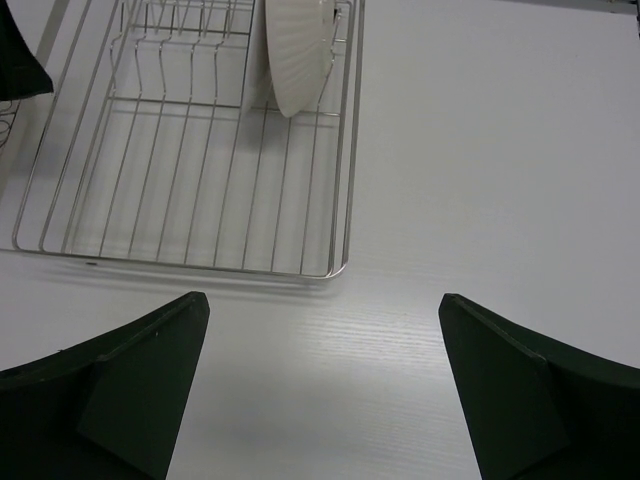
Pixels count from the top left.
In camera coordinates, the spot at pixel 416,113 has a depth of 47.9 centimetres.
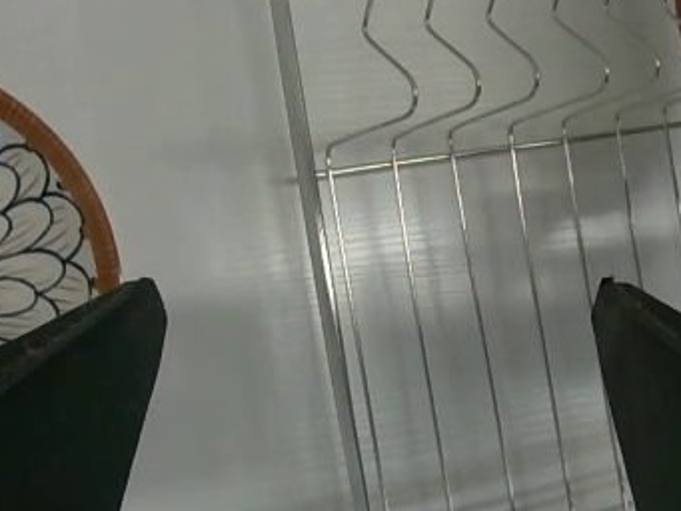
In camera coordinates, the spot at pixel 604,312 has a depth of 14.0 centimetres.
